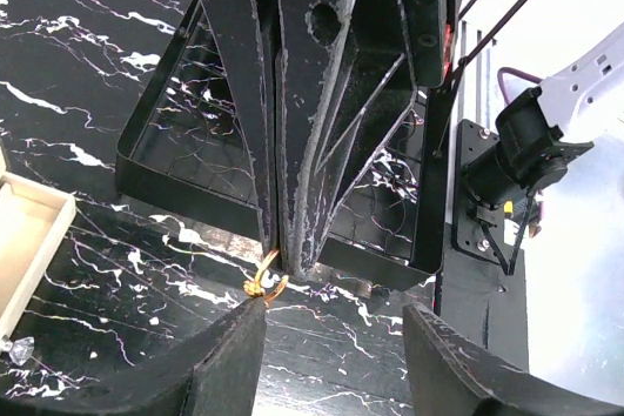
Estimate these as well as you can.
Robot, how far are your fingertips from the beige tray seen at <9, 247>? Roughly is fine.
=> 302 millimetres
